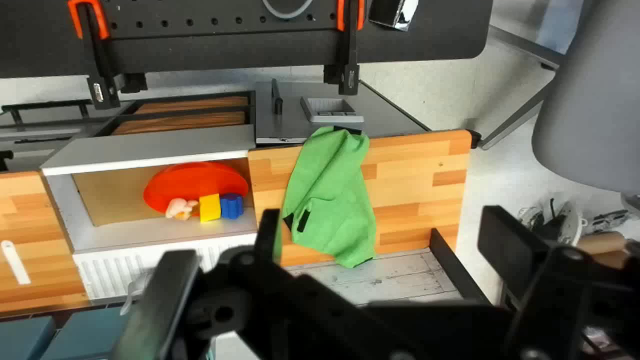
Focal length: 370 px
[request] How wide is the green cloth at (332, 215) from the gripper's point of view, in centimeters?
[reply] 15
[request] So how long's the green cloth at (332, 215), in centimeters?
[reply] 24
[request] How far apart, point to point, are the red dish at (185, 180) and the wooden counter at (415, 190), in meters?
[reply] 0.42
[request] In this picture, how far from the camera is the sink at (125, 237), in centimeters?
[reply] 69
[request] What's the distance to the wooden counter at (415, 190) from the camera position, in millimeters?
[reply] 669
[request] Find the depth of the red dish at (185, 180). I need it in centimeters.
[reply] 66
